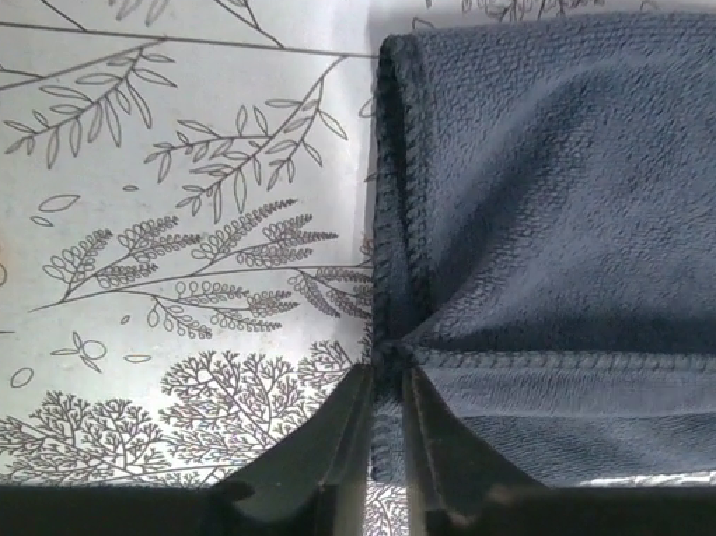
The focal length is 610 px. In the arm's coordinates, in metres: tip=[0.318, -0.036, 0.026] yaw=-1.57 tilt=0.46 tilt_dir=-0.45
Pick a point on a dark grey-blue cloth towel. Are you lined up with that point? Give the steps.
Dark grey-blue cloth towel: at (680, 226)
Spot straight below the gripper: (374, 343)
Error right in the picture: about 0.088 m
Error up in the picture: about 0.028 m
Picture right, in the arm's axes = (cos(yaw), sin(yaw)) = (cos(-1.57), sin(-1.57)) = (0.001, -1.000)
Picture up, in the arm's axes = (-sin(yaw), cos(yaw)) = (1.000, 0.001)
Move = error right * picture right + error up * picture up = 0.088 * (0.001, -1.000) + 0.028 * (1.000, 0.001) = (0.028, -0.088) m
New position = tip + move = (0.318, -0.036) + (0.028, -0.088) = (0.346, -0.124) m
Distance to move = sqrt(0.028^2 + (-0.088)^2) = 0.092 m
Lined up (within 0.02 m)? 0.092 >= 0.02, so no
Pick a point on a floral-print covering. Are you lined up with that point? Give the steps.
Floral-print covering: at (86, 149)
Spot straight below the gripper: (374, 343)
Error right in the picture: about -0.063 m
Error up in the picture: about 0.054 m
Picture right, in the arm's axes = (cos(yaw), sin(yaw)) = (cos(-1.57), sin(-1.57)) = (0.001, -1.000)
Picture up, in the arm's axes = (-sin(yaw), cos(yaw)) = (1.000, 0.001)
Move = error right * picture right + error up * picture up = -0.063 * (0.001, -1.000) + 0.054 * (1.000, 0.001) = (0.054, 0.063) m
New position = tip + move = (0.318, -0.036) + (0.054, 0.063) = (0.372, 0.027) m
Distance to move = sqrt(0.054^2 + 0.063^2) = 0.083 m
Lined up (within 0.02 m)? 0.083 >= 0.02, so no
